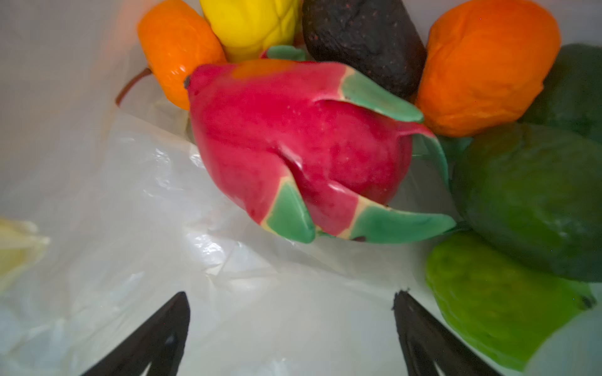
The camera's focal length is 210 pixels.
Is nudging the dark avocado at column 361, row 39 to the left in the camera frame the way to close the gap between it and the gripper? yes
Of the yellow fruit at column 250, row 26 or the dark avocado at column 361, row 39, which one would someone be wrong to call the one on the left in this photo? the dark avocado
